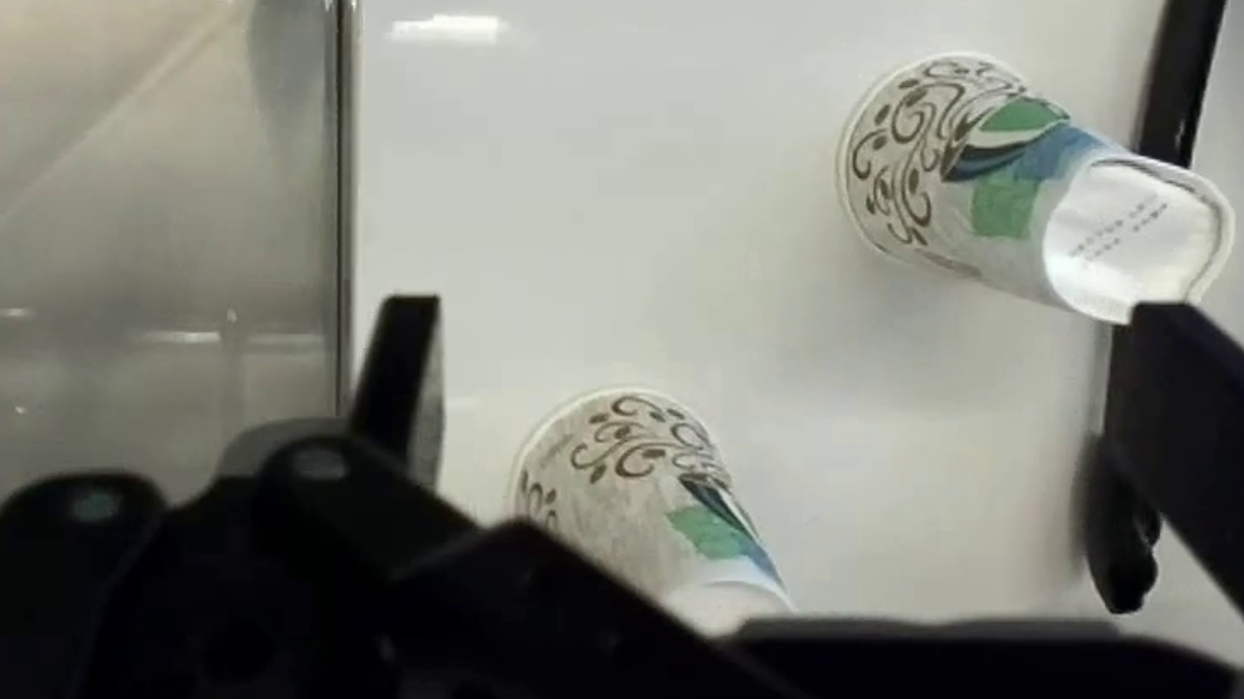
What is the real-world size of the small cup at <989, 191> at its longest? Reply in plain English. 13.2 centimeters or so.
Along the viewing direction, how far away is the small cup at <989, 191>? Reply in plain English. Roughly 38.7 centimeters.
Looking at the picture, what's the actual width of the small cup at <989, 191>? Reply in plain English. It's about 5.8 centimeters across.
